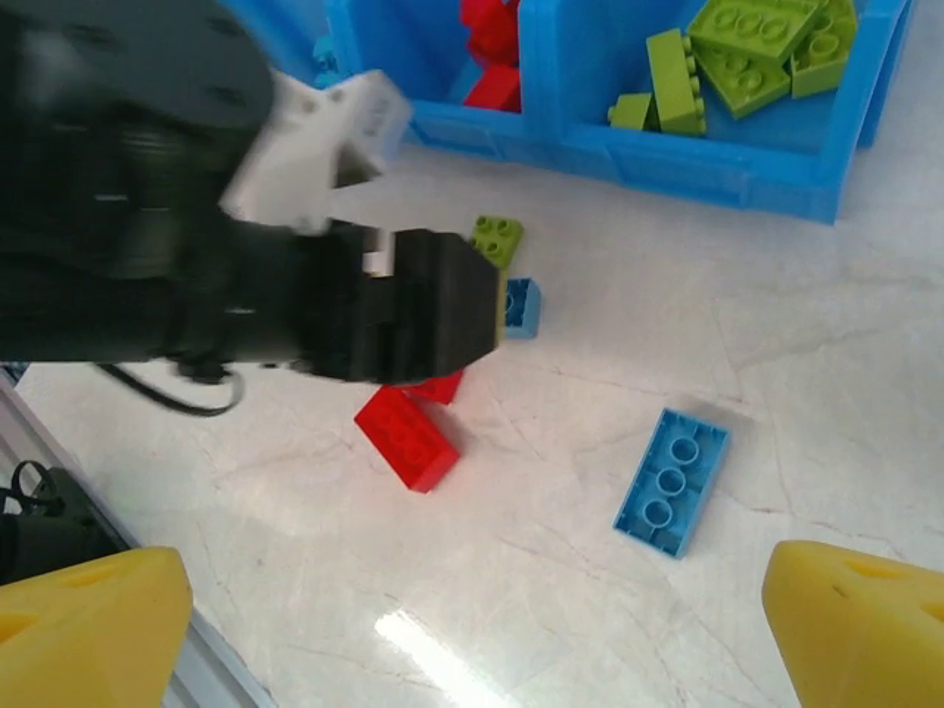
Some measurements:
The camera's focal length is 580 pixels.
Mirror the photo across its vertical centre line. From the small green brick seen at (817,62), which way is the small blue brick seen at (673,483) now, left or right? Answer in JSON. Answer: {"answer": "right"}
In a coordinate system for this image where y increases upward, would the small green brick seen at (817,62) get a higher y value than the small blue brick seen at (673,483)? Answer in JSON. Answer: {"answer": "yes"}
If this photo were turned upside down, would the small blue brick seen at (673,483) show up to the left or right of the small green brick seen at (817,62)? Answer in JSON. Answer: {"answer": "right"}
